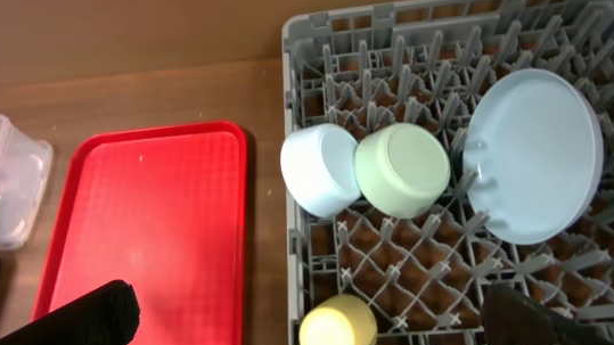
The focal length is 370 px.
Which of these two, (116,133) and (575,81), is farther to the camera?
(116,133)

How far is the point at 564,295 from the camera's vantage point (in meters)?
0.41

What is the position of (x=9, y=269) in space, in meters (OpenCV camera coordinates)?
(-0.452, 0.147, 0.558)

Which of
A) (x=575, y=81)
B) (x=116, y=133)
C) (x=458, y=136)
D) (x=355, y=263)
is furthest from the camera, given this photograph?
(x=116, y=133)

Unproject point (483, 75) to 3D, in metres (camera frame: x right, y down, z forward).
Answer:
(0.243, -0.133, 0.503)

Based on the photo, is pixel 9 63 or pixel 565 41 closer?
pixel 565 41

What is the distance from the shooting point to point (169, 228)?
0.55 m

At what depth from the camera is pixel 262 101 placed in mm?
616

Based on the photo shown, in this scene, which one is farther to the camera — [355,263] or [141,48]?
[141,48]

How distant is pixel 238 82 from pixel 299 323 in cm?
41.8

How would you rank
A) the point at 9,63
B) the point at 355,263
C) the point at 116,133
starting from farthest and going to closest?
the point at 9,63 > the point at 116,133 > the point at 355,263

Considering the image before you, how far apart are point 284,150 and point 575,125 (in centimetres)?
29.8

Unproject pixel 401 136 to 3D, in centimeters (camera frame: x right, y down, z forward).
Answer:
(11.1, -4.3, 43.3)

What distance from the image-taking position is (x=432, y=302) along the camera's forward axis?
45.3cm

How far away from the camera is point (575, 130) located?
0.35 meters

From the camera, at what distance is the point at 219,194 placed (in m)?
0.56

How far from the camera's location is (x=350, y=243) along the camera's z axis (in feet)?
1.62

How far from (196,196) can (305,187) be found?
0.22m

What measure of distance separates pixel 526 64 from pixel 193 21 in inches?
19.67

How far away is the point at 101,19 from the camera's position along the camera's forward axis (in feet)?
1.85

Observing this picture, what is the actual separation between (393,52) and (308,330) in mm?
427

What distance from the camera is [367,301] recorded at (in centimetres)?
44.5

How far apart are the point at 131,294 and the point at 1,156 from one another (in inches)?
23.07
